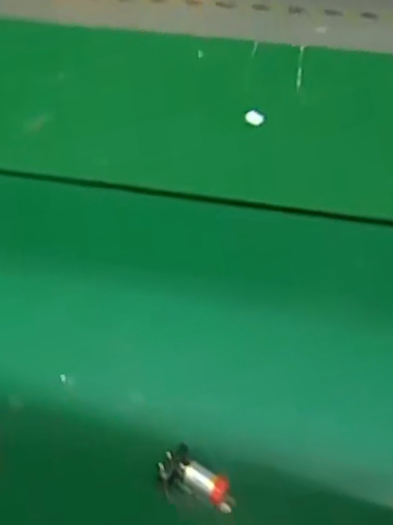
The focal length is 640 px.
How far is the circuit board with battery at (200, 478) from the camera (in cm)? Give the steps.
Edges: (162, 459), (230, 513)
Real size ~ 5.9 cm
Size in pixels = sqrt((230 - 162)**2 + (513 - 459)**2) = 87 px
Distance = focal length * real size / size in pixels = 640 * 5.9 / 87 = 43.4 cm
